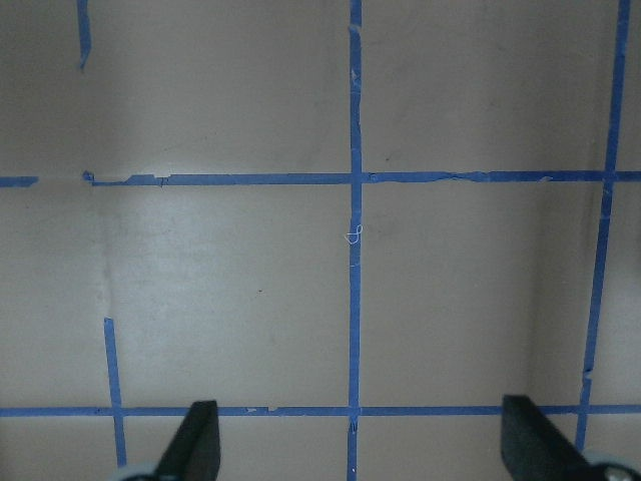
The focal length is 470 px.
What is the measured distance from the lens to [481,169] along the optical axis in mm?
442

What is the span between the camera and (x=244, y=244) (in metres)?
0.458

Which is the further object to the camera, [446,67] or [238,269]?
[238,269]

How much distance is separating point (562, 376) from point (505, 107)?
0.933ft

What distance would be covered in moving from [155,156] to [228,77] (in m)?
0.101

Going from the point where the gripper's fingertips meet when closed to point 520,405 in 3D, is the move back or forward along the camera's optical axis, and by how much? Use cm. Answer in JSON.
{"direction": "back", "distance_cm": 2.4}

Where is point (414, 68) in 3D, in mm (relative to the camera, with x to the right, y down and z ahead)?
(84, -158, 423)

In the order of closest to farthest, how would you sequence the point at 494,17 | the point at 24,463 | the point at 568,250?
the point at 494,17 → the point at 568,250 → the point at 24,463

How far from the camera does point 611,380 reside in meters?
0.490

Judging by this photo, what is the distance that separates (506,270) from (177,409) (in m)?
0.370

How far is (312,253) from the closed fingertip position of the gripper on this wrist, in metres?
0.304

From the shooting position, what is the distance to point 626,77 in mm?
424

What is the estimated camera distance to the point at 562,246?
458 mm

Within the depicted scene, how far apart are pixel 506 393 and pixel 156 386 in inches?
14.53

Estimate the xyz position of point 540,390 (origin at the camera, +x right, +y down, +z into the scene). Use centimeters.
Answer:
(23.1, 15.7, 49.2)

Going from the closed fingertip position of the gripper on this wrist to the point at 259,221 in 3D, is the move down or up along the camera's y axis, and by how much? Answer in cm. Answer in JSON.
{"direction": "up", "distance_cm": 7.7}

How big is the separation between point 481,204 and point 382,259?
109 millimetres

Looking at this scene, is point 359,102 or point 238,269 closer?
point 359,102

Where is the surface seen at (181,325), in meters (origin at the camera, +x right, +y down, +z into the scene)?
(-0.143, 0.085, 0.475)

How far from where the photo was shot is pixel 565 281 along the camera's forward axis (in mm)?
466

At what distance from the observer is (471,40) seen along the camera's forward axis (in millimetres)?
417

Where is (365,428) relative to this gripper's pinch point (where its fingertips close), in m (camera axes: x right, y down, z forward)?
(0.034, 0.143, 0.340)

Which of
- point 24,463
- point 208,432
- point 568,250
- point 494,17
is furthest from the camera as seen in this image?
point 24,463

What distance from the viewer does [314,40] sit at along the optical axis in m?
0.417

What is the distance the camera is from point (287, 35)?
1.366ft

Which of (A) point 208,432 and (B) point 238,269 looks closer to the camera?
(A) point 208,432

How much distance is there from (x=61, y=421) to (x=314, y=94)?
1.418 feet
